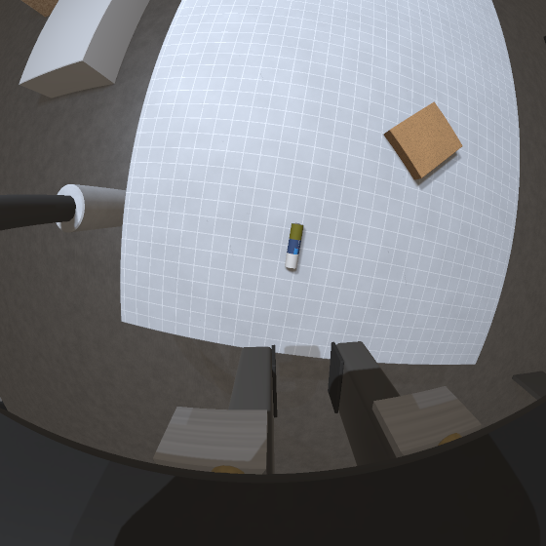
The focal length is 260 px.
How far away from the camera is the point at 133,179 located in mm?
367

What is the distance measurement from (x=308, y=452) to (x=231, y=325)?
1342 millimetres

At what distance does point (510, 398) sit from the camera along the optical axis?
1.24m

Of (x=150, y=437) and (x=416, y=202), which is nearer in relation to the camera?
(x=416, y=202)

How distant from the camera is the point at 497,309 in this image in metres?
1.08

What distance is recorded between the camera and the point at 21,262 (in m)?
1.05

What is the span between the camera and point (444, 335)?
1.381 feet

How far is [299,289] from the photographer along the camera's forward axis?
40.3 centimetres

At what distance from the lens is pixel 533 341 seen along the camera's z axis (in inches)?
44.61

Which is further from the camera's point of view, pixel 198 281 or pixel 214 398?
pixel 214 398

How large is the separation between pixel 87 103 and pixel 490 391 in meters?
2.99

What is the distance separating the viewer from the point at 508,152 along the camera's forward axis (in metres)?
0.34

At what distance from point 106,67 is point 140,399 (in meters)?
1.72

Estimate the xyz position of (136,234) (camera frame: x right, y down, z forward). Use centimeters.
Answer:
(-22.8, -6.4, 38.7)

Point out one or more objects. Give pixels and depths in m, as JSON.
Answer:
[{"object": "battery", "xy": [293, 245], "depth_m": 0.370}, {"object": "box", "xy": [423, 140], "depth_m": 0.323}]

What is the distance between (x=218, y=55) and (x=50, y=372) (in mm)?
1994

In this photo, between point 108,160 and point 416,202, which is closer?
point 416,202

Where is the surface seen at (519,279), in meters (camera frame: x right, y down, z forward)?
(1.454, 0.037, 1.039)
